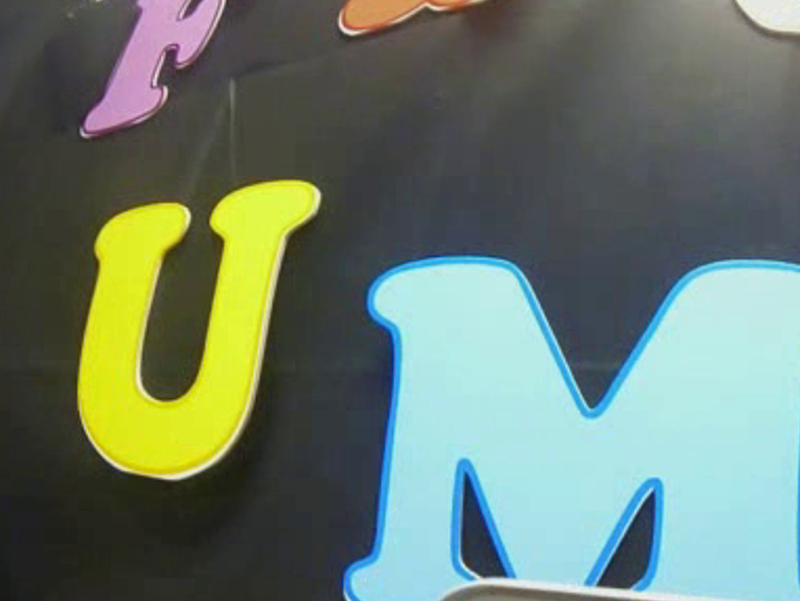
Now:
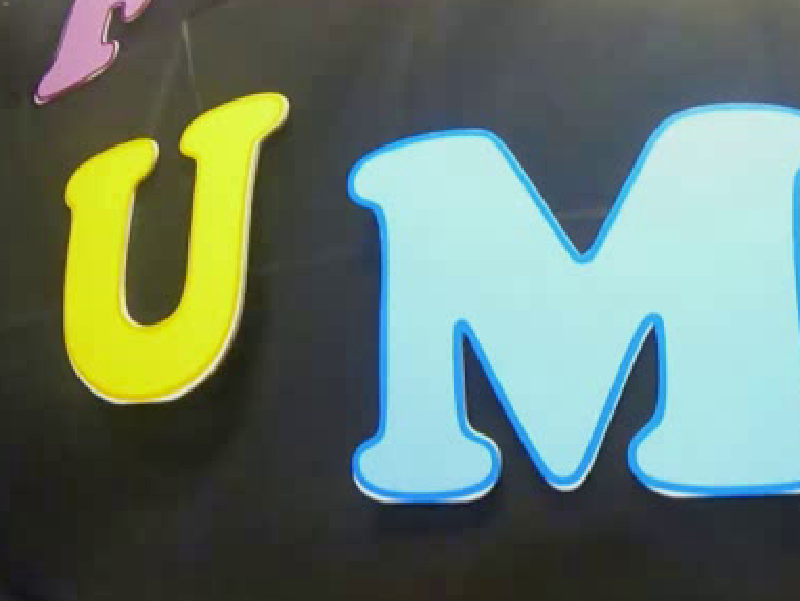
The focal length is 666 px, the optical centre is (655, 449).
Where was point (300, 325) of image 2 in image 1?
[308, 432]
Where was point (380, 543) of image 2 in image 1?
out of view
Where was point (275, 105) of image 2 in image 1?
[307, 196]
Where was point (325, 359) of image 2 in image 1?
[329, 471]
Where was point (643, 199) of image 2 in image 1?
[658, 357]
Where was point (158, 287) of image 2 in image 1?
[174, 364]
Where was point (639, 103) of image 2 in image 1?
[666, 249]
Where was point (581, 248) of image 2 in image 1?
[590, 401]
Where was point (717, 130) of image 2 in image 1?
[738, 290]
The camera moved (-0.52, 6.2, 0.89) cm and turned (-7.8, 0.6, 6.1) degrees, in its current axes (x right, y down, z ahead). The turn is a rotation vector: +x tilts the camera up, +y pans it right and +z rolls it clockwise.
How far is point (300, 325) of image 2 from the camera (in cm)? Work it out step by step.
Same point in image 1: (308, 432)
Lens distortion: too large to triangulate
Depth ≈ 47.9 cm
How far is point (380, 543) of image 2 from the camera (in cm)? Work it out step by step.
Same point in image 1: out of view, so can't triangulate
Depth ≈ 50.5 cm
